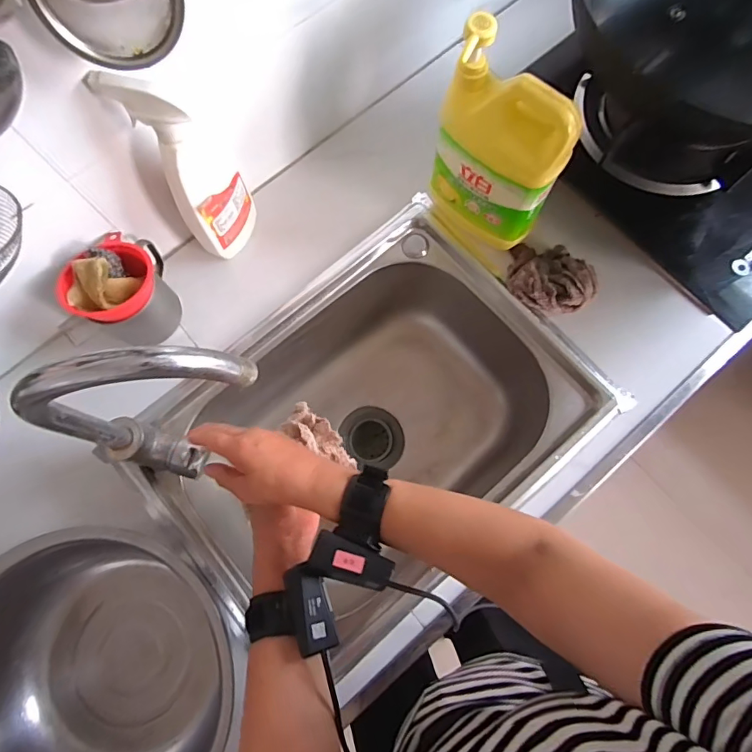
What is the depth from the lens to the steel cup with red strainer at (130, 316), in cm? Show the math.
Edges: (56, 299), (180, 300)
Actual size across the line of sight ≈ 15.0 cm
Apparent size = sqrt((180 - 56)^2 + (300 - 299)^2) = 124 px
Focal length ≈ 470 px
Distance = focal length * actual size / apparent size = 470 * 15.0 / 124 = 56.9 cm
